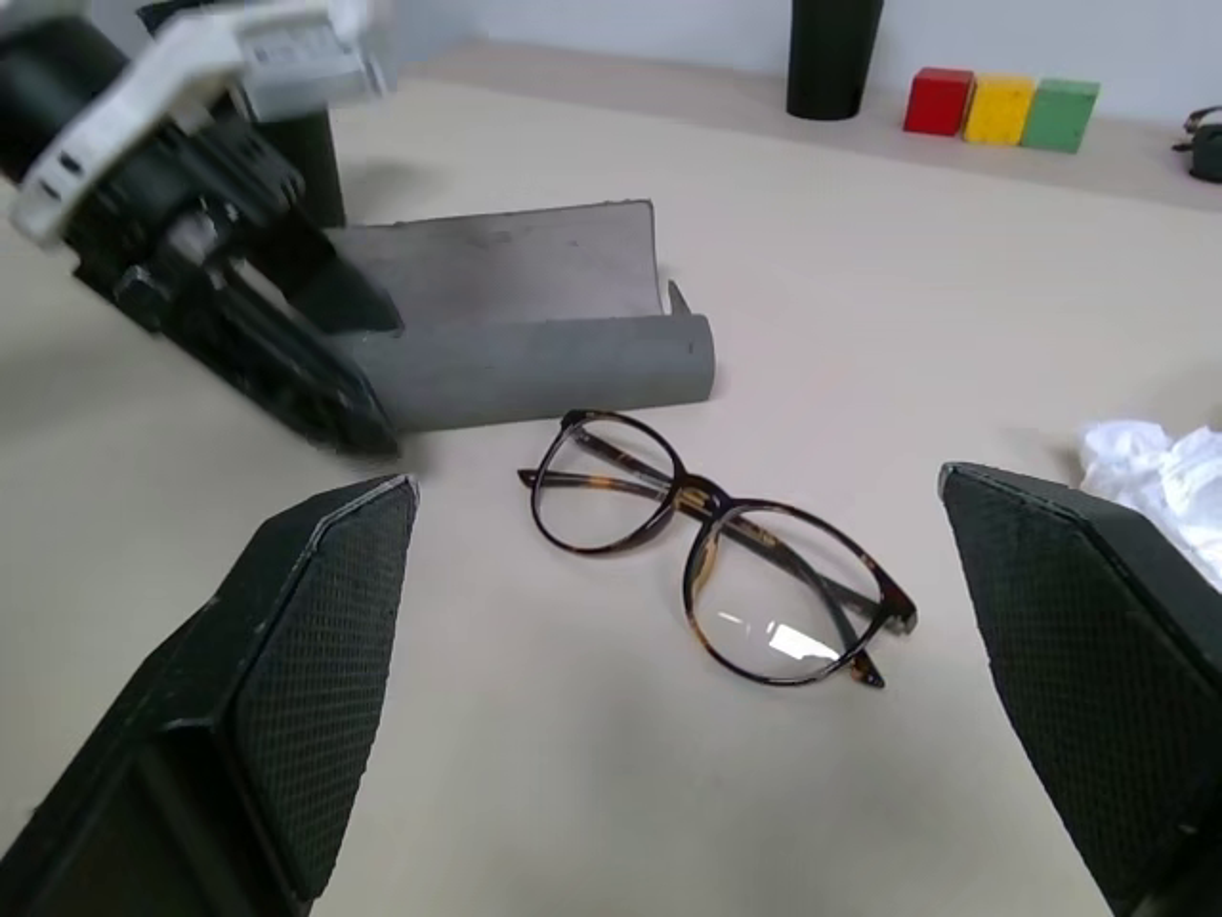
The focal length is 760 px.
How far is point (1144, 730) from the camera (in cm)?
6.2
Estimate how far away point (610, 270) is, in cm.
34.7
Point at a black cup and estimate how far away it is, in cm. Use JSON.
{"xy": [833, 86], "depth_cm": 58.9}
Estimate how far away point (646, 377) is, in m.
0.28
